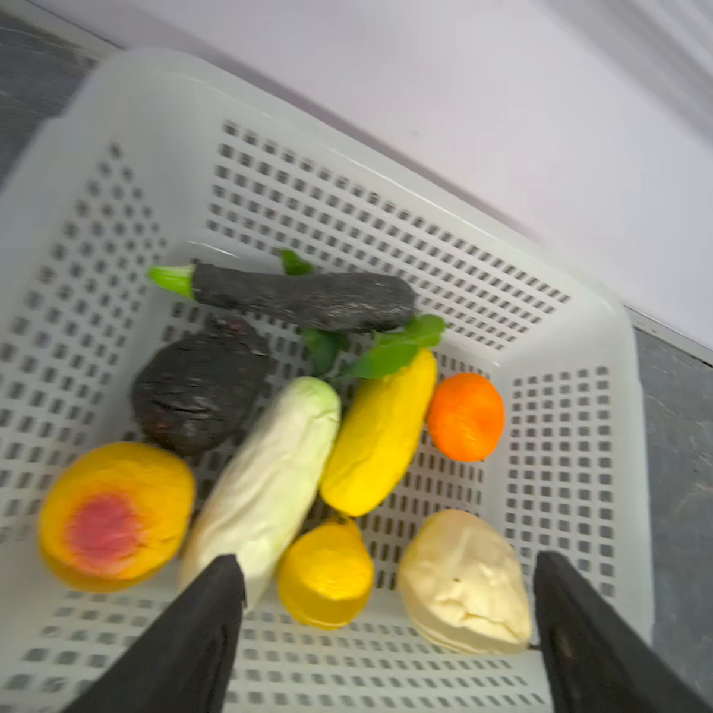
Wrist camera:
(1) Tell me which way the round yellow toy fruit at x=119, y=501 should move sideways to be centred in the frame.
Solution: right
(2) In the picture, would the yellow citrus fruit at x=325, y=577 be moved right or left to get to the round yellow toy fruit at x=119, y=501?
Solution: left
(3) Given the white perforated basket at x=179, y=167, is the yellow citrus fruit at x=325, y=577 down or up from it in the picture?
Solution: down
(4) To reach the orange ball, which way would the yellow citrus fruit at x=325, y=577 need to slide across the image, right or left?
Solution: right
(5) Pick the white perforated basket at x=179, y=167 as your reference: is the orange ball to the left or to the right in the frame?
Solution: right
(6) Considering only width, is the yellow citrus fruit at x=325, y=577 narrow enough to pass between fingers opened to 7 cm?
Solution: yes
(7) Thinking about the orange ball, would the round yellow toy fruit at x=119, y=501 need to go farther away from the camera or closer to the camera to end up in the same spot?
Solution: farther
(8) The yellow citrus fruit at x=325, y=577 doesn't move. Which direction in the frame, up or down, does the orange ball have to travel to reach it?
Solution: down
